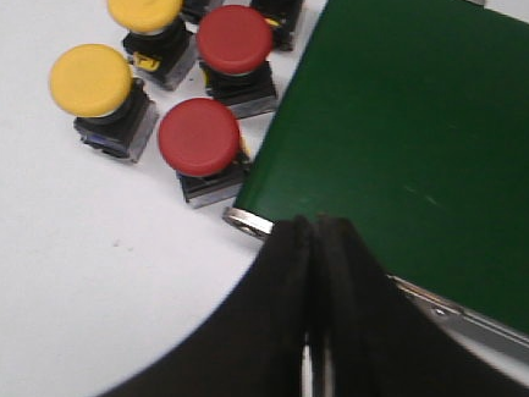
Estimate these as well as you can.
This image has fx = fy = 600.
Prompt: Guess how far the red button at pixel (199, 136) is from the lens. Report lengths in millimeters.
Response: About 276 mm from the camera.

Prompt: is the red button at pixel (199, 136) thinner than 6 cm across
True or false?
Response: True.

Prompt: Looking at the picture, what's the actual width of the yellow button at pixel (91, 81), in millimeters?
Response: The yellow button at pixel (91, 81): about 37 mm.

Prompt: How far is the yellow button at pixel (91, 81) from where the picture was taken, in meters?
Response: The yellow button at pixel (91, 81) sits about 0.28 m away.

